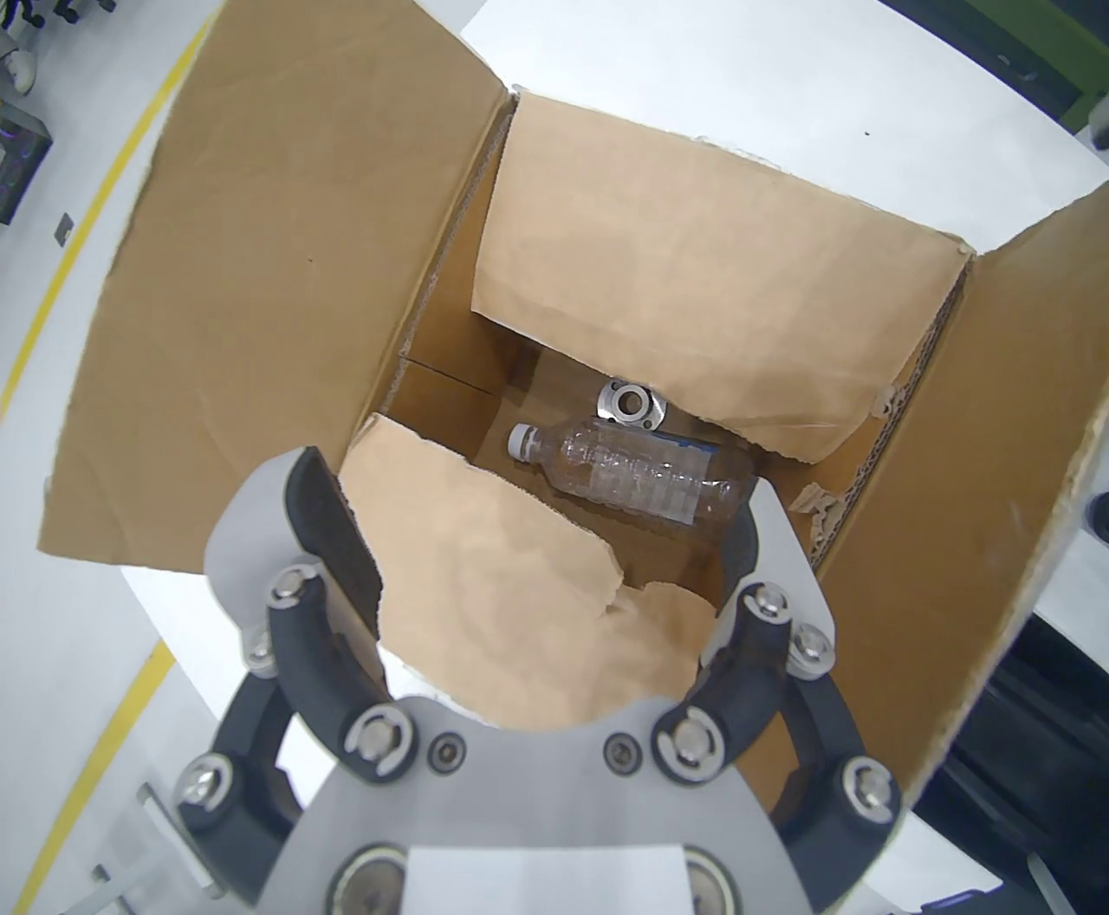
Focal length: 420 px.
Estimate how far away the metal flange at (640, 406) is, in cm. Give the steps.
Physical span: about 5.5 cm
Opposite edges: (598, 396), (665, 413)
Apparent span = sqrt((665 - 598)^2 + (413 - 396)^2) = 69 px
Distance from the camera = focal length * physical span / apparent span = 420 * 5.5 / 69 = 33.5 cm
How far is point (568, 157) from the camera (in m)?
0.212
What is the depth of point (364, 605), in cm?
9.7
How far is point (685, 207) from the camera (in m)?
0.196
